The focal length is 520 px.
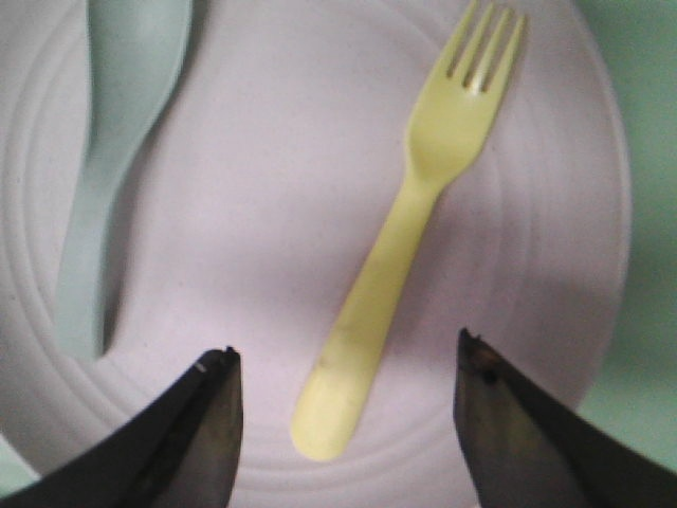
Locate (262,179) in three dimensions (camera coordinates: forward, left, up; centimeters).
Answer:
(18.7, 2.6, 2.2)

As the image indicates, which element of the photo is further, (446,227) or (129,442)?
(446,227)

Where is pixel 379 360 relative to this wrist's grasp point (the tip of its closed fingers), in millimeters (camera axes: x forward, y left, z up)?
(69, -13, -10)

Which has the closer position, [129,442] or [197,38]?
[129,442]

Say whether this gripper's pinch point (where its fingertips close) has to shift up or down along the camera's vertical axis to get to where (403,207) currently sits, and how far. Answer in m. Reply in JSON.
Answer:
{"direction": "up", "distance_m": 0.043}

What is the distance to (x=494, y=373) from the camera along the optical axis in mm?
96

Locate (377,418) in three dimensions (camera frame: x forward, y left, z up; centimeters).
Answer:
(19.2, -1.5, -6.5)

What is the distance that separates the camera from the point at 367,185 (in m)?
0.184

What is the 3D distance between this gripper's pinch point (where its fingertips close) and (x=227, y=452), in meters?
0.029

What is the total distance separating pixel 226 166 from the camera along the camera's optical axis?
0.615ft

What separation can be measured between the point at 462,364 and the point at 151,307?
0.426 ft

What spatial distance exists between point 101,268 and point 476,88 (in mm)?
141

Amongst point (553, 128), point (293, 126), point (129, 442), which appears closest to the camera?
point (129, 442)

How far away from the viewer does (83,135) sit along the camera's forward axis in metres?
0.192

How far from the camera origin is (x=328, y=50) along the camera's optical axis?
18.0 centimetres

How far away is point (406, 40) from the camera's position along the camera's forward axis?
0.582 ft

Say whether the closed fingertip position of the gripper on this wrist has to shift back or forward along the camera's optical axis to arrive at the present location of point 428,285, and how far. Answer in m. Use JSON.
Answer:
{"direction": "forward", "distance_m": 0.069}

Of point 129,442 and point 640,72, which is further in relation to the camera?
point 640,72

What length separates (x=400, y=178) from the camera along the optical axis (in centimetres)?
18.3

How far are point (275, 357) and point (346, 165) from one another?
7.5cm

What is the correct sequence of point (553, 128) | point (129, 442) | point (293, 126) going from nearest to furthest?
point (129, 442) → point (553, 128) → point (293, 126)

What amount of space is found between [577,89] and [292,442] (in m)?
0.153

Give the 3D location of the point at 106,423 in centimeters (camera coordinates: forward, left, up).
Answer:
(19.1, 8.3, -6.6)

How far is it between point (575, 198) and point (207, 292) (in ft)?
0.425

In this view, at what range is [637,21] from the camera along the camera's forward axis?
6.78 inches

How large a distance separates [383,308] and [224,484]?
0.290ft

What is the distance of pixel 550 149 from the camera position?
166mm
